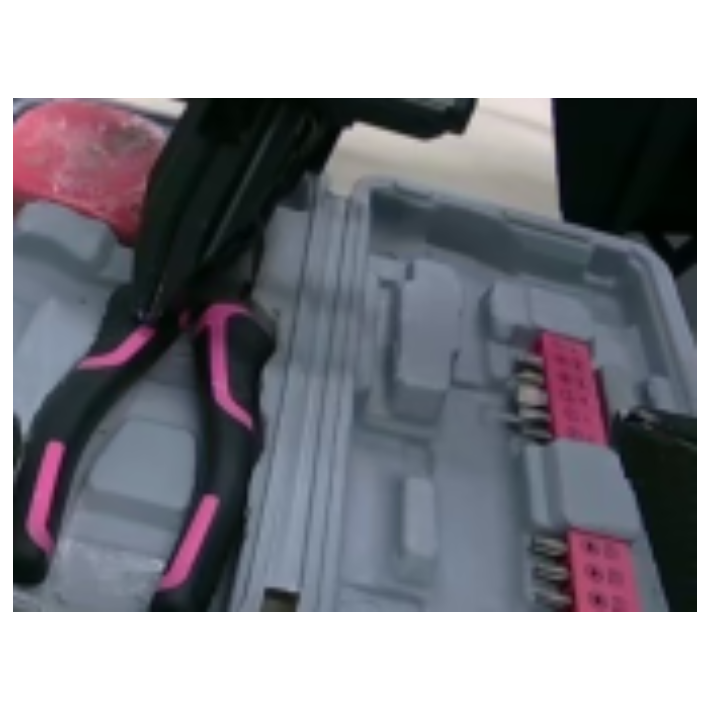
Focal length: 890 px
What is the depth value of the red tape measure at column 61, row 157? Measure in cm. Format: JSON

{"answer_cm": 28.4}

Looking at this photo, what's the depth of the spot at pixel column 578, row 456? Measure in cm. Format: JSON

{"answer_cm": 25.3}

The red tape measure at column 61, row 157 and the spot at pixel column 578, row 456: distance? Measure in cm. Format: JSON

{"answer_cm": 18.6}

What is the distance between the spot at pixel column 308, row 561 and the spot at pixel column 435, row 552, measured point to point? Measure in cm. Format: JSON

{"answer_cm": 3.7}

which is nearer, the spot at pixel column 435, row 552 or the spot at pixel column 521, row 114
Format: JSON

{"answer": "spot at pixel column 435, row 552"}

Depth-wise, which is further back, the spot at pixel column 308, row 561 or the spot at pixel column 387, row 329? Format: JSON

{"answer": "spot at pixel column 387, row 329"}

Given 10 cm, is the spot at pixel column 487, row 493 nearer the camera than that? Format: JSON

{"answer": false}

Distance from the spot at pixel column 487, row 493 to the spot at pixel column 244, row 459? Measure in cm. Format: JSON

{"answer_cm": 7.0}

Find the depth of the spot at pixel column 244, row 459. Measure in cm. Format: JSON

{"answer_cm": 22.5}

